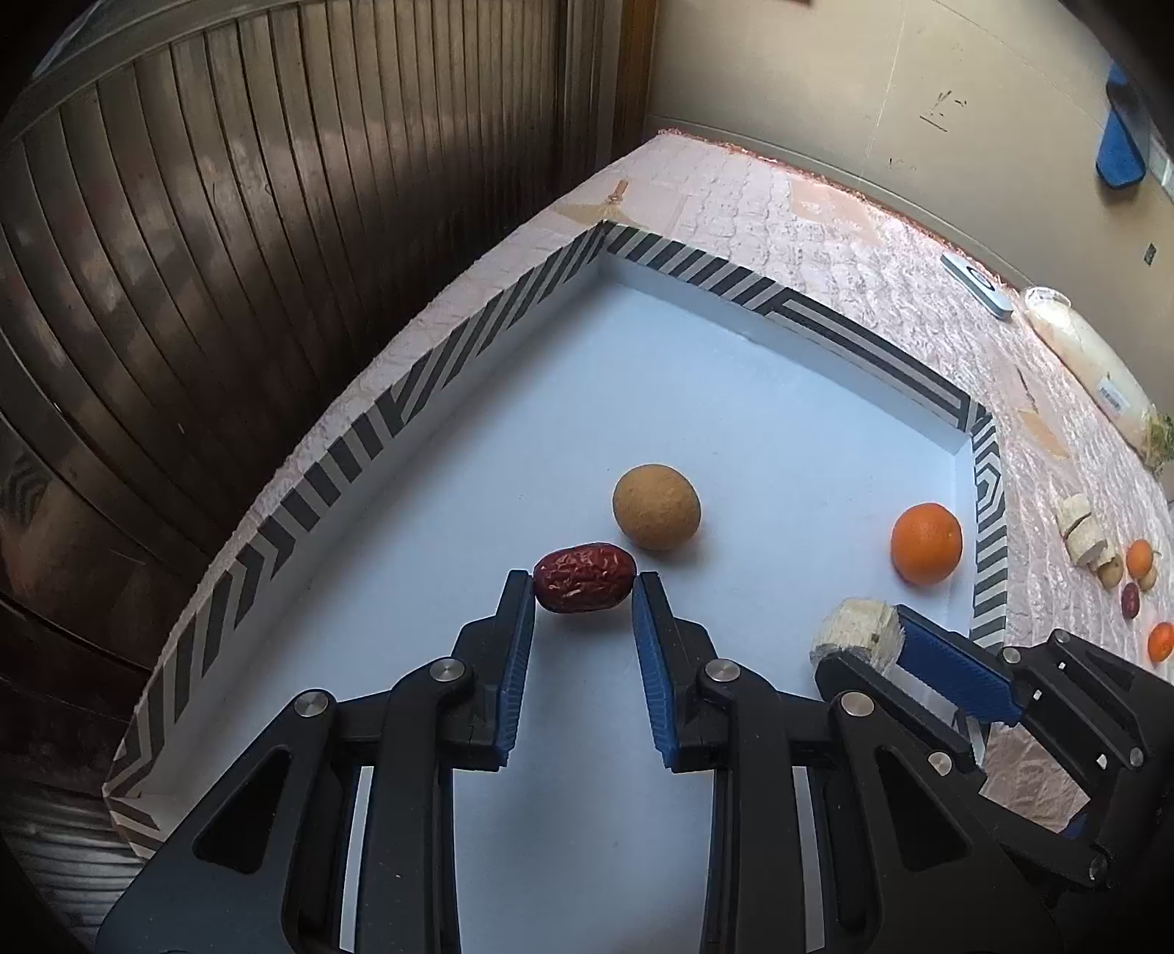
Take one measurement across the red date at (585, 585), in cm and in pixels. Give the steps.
True span: about 1.9 cm
Edge pixels: (581, 545), (589, 611)
Apparent span = sqrt((589 - 581)^2 + (611 - 545)^2) = 66 px
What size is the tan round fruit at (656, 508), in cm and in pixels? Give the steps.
True span: about 2.7 cm
Edge pixels: (636, 467), (675, 546)
Apparent span = sqrt((675 - 636)^2 + (546 - 467)^2) = 88 px
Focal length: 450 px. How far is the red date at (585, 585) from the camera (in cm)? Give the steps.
Depth = focal length * true span / apparent span = 450 * 1.9 / 66 = 13.0 cm
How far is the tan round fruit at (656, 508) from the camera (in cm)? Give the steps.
Depth = focal length * true span / apparent span = 450 * 2.7 / 88 = 13.8 cm
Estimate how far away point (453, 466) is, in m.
0.161
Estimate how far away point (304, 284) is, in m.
0.245
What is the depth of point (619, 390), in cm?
18.6
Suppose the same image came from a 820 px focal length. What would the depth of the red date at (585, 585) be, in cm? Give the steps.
Depth = focal length * true span / apparent span = 820 * 1.9 / 66 = 23.6 cm
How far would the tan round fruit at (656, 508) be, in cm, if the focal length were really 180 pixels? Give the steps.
Depth = focal length * true span / apparent span = 180 * 2.7 / 88 = 5.5 cm
